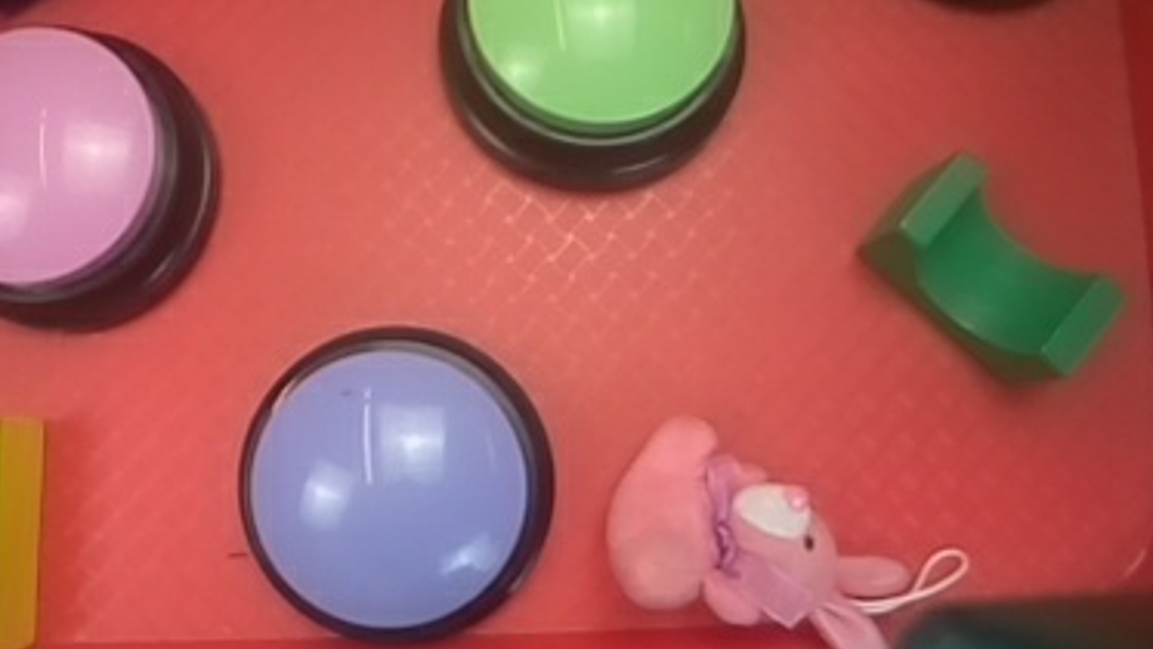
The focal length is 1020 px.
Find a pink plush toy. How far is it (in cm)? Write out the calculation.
Pixel: (700, 530)
Edge pixels: (618, 485), (872, 614)
Apparent size = sqrt((872 - 618)^2 + (614 - 485)^2) = 285 px
Real size ≈ 7.7 cm
Depth = focal length * real size / apparent size = 1020 * 7.7 / 285 = 27.6 cm
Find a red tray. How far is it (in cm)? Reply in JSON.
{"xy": [712, 292], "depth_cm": 29.5}
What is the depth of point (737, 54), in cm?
28.2
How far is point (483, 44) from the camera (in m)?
0.263
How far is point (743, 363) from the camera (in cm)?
29.4
